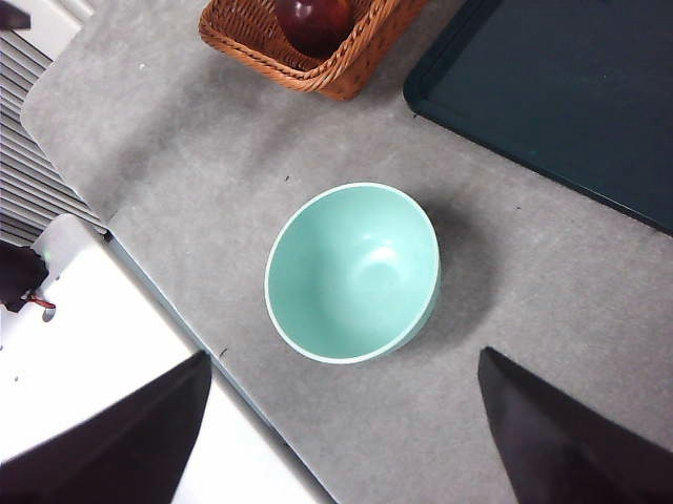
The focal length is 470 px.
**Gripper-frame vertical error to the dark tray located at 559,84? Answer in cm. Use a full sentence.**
The up/down offset of the dark tray located at 559,84 from the tool axis, in the gripper's own frame, is 6.0cm up.

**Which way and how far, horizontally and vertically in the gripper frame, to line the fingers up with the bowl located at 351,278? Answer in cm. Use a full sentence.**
The in-plane displacement from the gripper axis to the bowl located at 351,278 amounts to 0.5cm right and 7.5cm down.

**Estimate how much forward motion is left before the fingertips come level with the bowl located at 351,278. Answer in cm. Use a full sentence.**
The forward distance from the fingertips along the gripper's axis to the bowl located at 351,278 is 21.6cm.

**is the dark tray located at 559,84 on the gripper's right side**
yes

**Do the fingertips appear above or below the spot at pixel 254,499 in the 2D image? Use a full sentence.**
In the 2D image, the fingertips are above the spot at pixel 254,499.

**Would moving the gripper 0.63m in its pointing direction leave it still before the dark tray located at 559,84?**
no

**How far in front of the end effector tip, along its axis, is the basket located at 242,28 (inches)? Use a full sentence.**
The axial distance from the jaws to the basket located at 242,28 is 16.2in.

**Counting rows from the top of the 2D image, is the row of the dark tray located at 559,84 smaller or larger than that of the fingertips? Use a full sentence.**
The row number is smaller for the dark tray located at 559,84.

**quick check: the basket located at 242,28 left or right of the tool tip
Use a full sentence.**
For alignment with the basket located at 242,28, the direction of travel is left.

